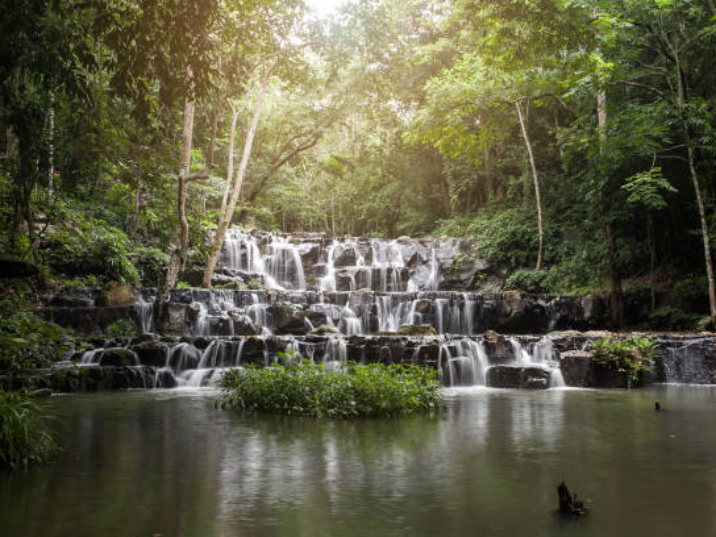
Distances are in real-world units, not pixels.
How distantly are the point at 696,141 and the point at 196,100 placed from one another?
1383 centimetres

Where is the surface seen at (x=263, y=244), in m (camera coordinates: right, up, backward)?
(-4.26, 1.11, -27.08)

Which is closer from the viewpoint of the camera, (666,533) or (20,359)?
(666,533)

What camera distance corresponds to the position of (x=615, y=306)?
17.8 m

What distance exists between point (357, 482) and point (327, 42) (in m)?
18.4

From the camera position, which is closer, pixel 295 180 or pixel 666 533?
pixel 666 533

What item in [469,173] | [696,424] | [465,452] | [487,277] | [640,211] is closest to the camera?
[465,452]

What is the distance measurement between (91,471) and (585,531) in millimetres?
3901

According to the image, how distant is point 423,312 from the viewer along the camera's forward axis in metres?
19.0

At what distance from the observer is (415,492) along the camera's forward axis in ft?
14.6

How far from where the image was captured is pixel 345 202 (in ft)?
136

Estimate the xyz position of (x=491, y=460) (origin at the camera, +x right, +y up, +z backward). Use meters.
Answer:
(1.26, -1.80, -5.58)

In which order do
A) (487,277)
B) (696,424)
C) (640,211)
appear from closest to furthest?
(696,424) → (640,211) → (487,277)

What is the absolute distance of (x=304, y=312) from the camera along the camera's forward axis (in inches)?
693

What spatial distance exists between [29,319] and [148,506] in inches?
320

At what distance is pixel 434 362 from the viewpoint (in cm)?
1277

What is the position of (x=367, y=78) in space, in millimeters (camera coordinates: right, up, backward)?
(405, 7745, -24231)

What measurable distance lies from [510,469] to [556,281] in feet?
59.1

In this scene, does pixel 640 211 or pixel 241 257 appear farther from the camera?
pixel 241 257

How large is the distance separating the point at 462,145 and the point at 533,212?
349 inches

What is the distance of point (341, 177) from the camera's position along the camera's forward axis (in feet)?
129

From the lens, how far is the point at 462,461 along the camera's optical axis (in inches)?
217

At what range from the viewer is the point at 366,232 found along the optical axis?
39434mm
